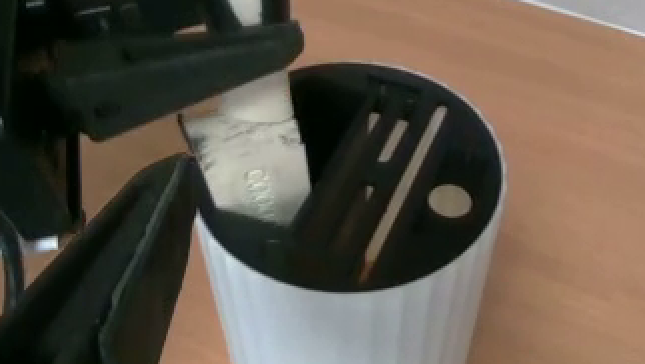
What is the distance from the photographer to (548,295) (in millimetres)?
479

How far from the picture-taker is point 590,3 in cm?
68.4

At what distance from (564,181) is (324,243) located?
0.35 metres

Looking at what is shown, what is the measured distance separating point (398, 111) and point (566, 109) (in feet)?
1.19

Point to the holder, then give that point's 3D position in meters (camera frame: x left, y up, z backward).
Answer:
(352, 345), at (-0.014, -0.073, -0.292)

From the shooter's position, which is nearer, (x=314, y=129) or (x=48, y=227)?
(x=48, y=227)

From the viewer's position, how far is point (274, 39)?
242mm

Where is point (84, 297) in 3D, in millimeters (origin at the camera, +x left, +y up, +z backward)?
(34, -17, -97)

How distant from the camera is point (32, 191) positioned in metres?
0.21

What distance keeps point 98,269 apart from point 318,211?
19.6cm

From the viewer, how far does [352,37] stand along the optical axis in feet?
2.35

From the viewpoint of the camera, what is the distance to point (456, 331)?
319mm

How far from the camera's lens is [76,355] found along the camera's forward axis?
87 millimetres

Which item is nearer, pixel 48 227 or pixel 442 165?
pixel 48 227

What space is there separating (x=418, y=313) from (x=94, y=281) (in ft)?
0.67

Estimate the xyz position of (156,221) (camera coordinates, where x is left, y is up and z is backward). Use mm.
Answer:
(27, -7, -113)

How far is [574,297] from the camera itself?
476 millimetres

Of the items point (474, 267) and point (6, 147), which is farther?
point (474, 267)
